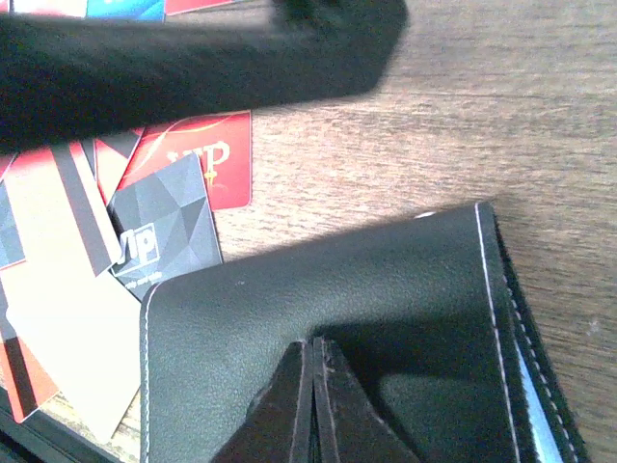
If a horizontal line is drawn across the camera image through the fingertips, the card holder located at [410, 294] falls above it.
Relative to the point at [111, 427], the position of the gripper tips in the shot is higher.
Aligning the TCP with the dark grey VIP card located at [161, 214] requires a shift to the left.
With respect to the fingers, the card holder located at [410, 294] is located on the right.
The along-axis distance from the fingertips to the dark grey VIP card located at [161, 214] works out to 6.3 centimetres.
